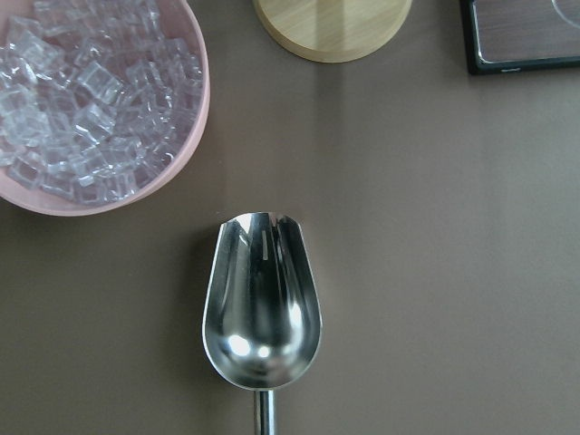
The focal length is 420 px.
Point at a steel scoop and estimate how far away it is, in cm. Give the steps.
Location: (263, 323)
Edge pixels: (251, 389), (280, 216)
Size in the image = √((280 − 251)² + (389 − 216)²) = 175 px
Real size ≈ 14.4 cm
Distance from the camera = focal length × real size / size in the image = 420 × 14.4 / 175 = 34.6 cm
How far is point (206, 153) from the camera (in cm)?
40.7
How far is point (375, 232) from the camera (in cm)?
38.9
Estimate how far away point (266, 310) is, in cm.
34.7
